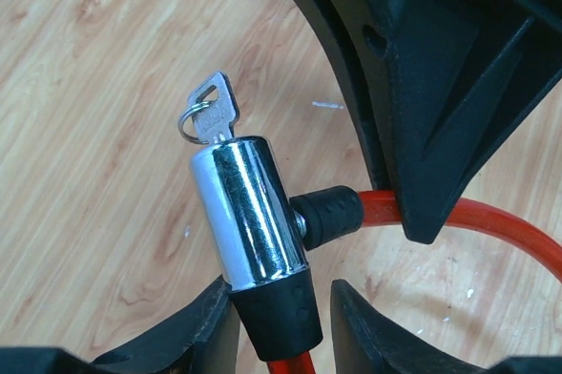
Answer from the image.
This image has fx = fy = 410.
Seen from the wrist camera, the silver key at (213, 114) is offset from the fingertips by 0.8 inches to the left.
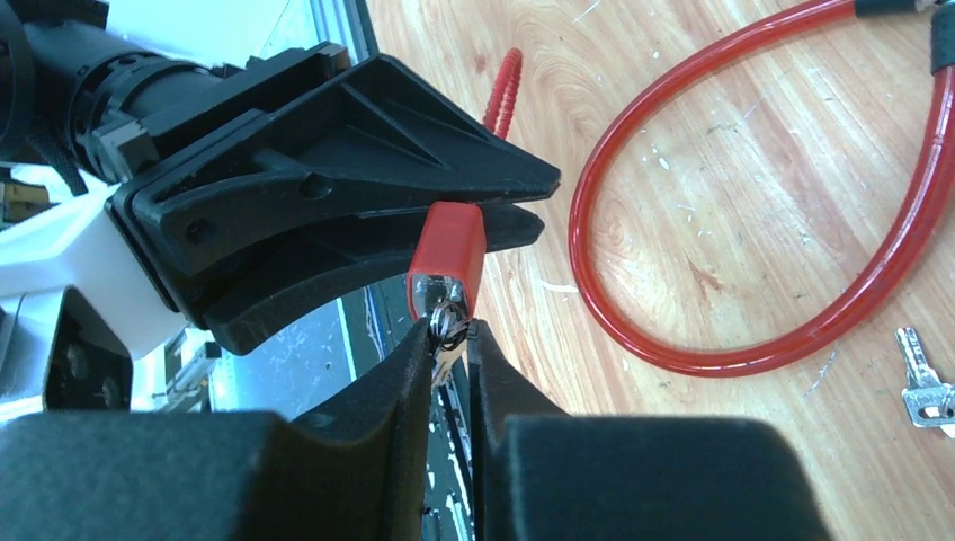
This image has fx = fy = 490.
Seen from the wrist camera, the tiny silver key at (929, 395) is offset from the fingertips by 7.7 inches to the right.
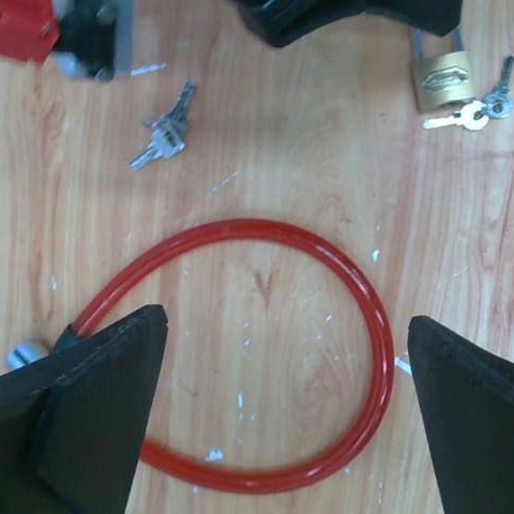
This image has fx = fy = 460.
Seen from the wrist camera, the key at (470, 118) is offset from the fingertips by 4.0 inches to the right.
